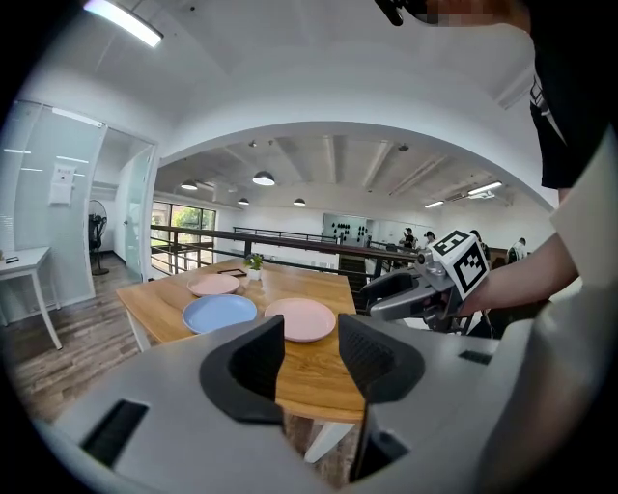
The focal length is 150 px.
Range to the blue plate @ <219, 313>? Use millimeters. 441 mm
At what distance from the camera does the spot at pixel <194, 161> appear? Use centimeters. 378.1 cm
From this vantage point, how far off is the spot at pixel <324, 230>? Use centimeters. 647.6 cm
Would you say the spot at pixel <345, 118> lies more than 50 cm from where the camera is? Yep
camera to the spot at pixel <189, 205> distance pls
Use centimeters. 451.5 cm
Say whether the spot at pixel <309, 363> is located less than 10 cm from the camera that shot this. Nope
